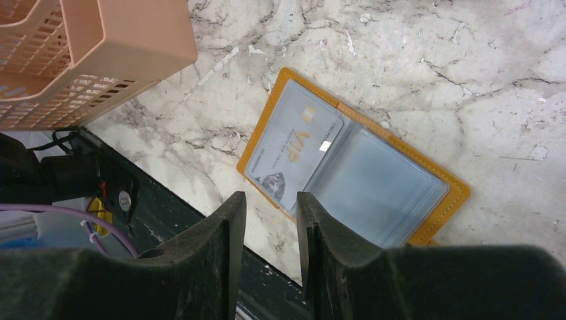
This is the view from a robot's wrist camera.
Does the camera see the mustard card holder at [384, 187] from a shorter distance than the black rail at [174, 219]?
yes

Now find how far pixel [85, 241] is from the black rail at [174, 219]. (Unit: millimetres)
261 millimetres

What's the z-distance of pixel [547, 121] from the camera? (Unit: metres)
0.149 metres

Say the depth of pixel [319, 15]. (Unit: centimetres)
21.3 centimetres

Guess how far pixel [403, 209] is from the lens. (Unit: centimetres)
17.9 centimetres

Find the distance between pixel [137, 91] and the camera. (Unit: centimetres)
34.3 centimetres

